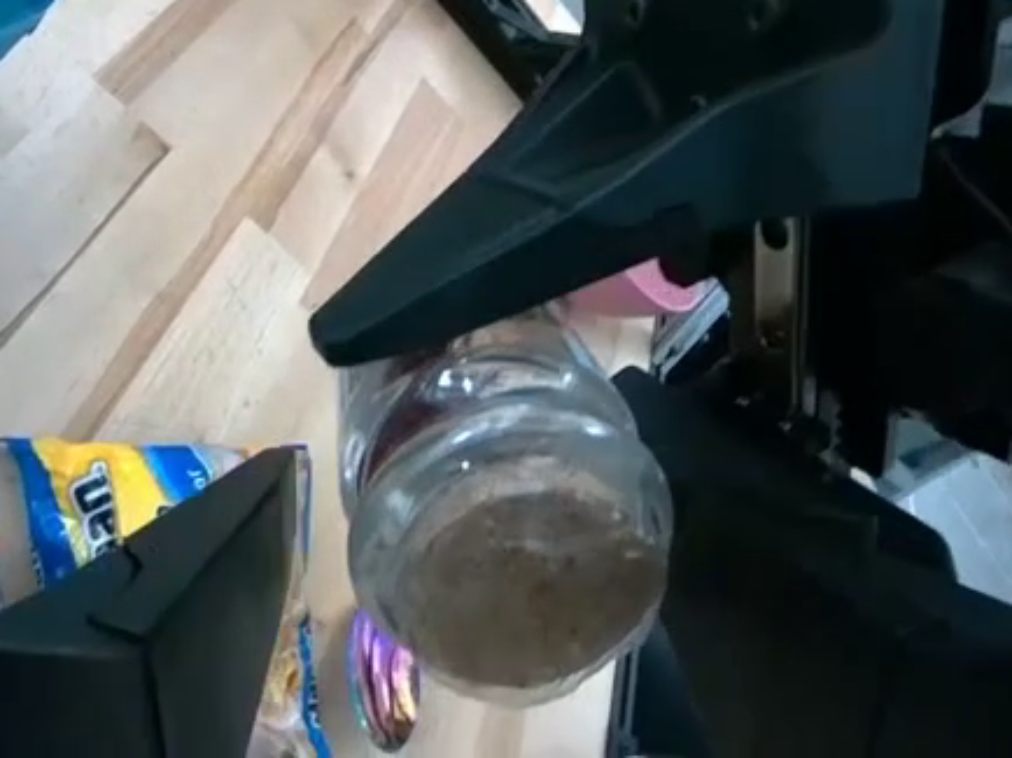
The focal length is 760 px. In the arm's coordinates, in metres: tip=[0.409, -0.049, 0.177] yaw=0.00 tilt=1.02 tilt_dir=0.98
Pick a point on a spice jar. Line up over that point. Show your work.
Spice jar: pixel (502, 486)
Spot straight below the gripper: (468, 477)
Offset right in the image ≈ -0.019 m (measured in the arm's xy plane; from this camera angle, the point appears right of the landing spot)
Offset up in the image ≈ -0.009 m
Image right, in the arm's axes = (cos(yaw), sin(yaw)) = (cos(0.00), sin(0.00)) = (1.000, 0.000)
Image up, in the arm's axes = (-sin(yaw), cos(yaw)) = (0.000, 1.000)
Move = offset right × image right + offset up × image up = -0.019 × (1.000, 0.000) + (-0.009) × (0.000, 1.000) = (-0.019, -0.009) m
Target = tip + move = (0.409, -0.049) + (-0.019, -0.009) = (0.390, -0.058) m
Distance to move = √((-0.019)² + (-0.009)²) = 0.021 m
Lined up before moving (within 0.02 m)? 0.021 ≥ 0.02, so no
